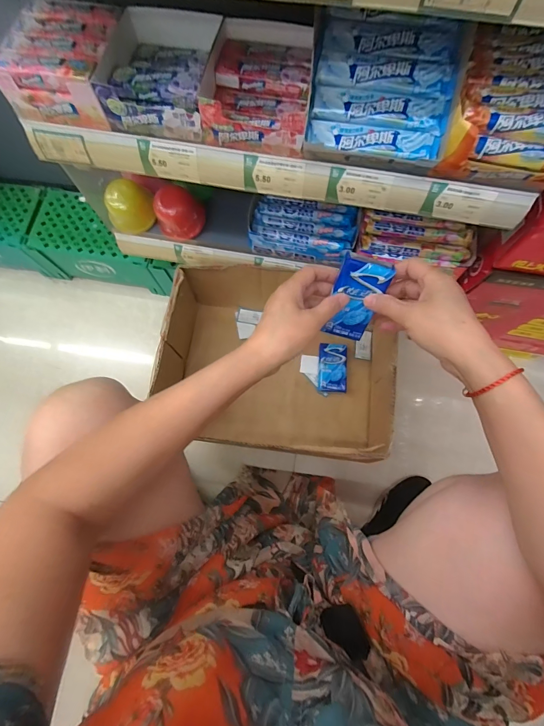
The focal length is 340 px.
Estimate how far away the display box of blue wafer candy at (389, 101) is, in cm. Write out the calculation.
Opposite edges: (312, 80), (458, 98)
True span: about 15.1 cm
Apparent span = sqrt((458 - 312)^2 + (98 - 80)^2) = 147 px
Distance from the camera = focal length * true span / apparent span = 340 * 15.1 / 147 = 34.9 cm
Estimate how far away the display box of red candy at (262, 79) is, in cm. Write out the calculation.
Opposite edges: (256, 20), (256, 152)
True span: about 14.5 cm
Apparent span = 152 - 20 = 132 px
Distance from the camera = focal length * true span / apparent span = 340 * 14.5 / 132 = 37.3 cm
